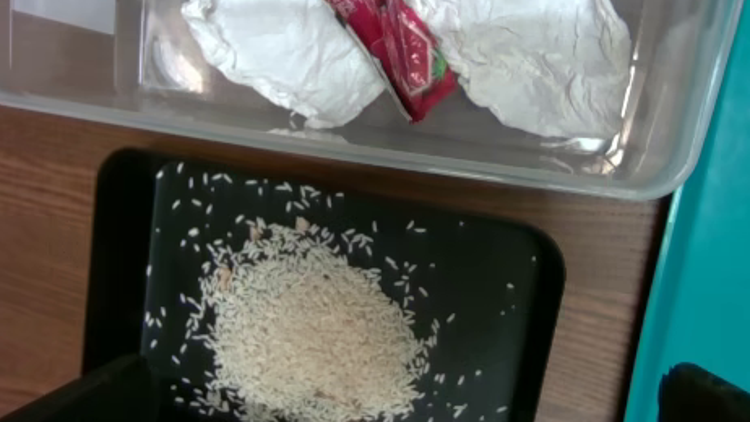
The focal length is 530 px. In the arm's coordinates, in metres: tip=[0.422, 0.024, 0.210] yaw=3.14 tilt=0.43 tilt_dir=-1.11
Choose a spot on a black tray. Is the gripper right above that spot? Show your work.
Black tray: pixel (486, 254)
Going straight down, the gripper lands at: (482, 229)
Gap right in the image ≈ 0.003 m
Gap up in the image ≈ -0.014 m
Image right, in the arm's axes = (cos(yaw), sin(yaw)) = (cos(3.14), sin(3.14)) = (-1.000, 0.002)
Image up, in the arm's axes = (-sin(yaw), cos(yaw)) = (-0.002, -1.000)
Move = gap right * image right + gap up * image up = 0.003 * (-1.000, 0.002) + (-0.014) * (-0.002, -1.000) = (-0.003, 0.014) m
New position = tip + move = (0.422, 0.024) + (-0.003, 0.014) = (0.419, 0.038) m
Length of the move = sqrt((-0.003)^2 + 0.014^2) = 0.014 m
Lined up (within 0.02 m)? 0.014 < 0.02, so yes
